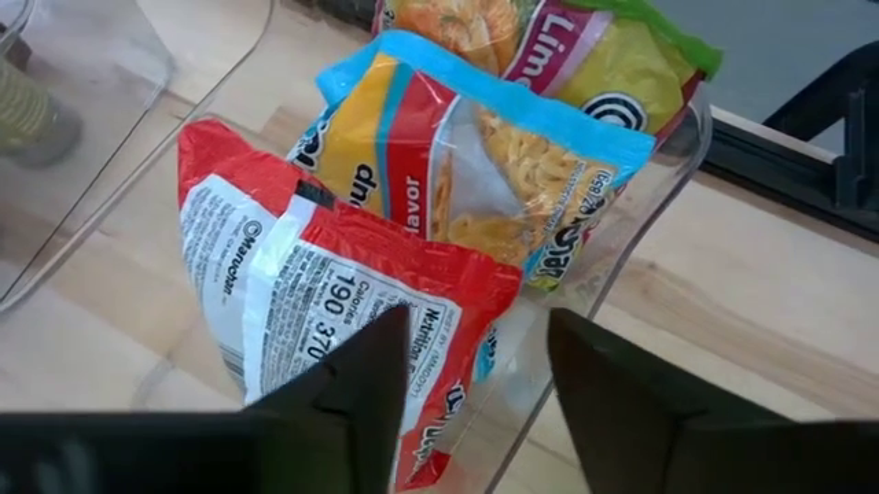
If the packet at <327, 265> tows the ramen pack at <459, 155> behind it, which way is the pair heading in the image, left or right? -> left
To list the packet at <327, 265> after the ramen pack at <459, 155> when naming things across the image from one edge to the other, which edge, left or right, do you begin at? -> right
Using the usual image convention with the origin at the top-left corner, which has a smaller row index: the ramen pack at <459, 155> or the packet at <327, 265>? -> the ramen pack
